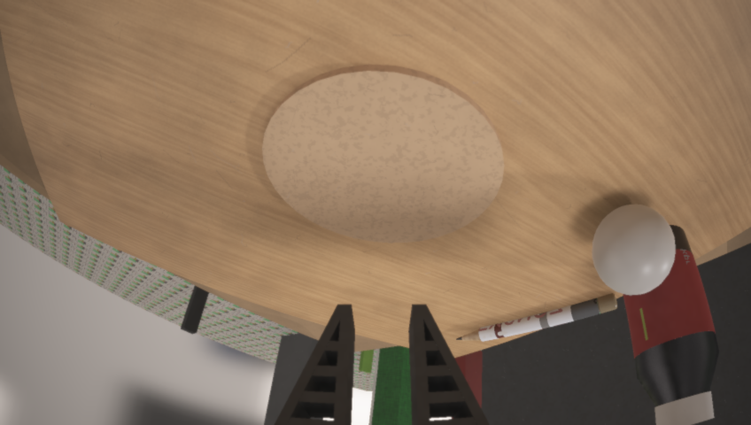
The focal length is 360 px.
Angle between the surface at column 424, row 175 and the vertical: 90 degrees
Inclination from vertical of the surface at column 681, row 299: 0 degrees
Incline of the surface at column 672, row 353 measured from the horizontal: 90 degrees
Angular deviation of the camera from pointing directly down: 53 degrees
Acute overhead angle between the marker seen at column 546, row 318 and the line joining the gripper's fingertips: 41 degrees
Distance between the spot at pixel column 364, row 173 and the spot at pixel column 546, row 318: 180 mm
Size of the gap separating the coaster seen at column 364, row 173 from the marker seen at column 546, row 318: 128 mm
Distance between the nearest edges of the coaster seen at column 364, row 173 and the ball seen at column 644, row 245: 50 mm
